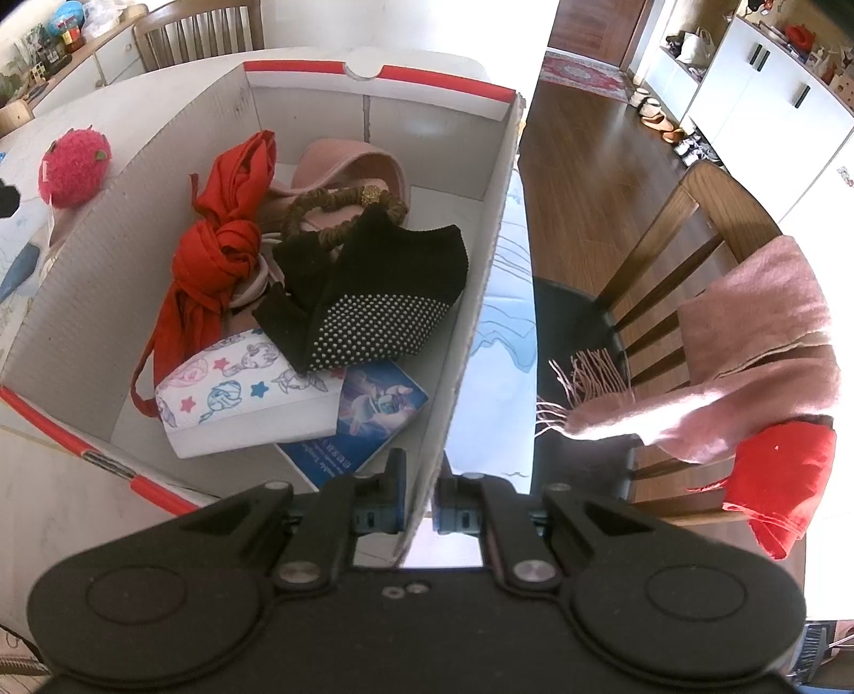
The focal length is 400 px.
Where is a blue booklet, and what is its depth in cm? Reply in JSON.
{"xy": [380, 399], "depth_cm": 19.8}
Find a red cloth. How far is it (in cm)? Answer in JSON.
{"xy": [218, 251], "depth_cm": 19.2}
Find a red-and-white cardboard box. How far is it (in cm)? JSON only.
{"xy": [452, 131], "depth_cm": 24.8}
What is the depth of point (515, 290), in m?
0.277
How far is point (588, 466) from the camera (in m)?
0.565
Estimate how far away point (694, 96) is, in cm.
148.5
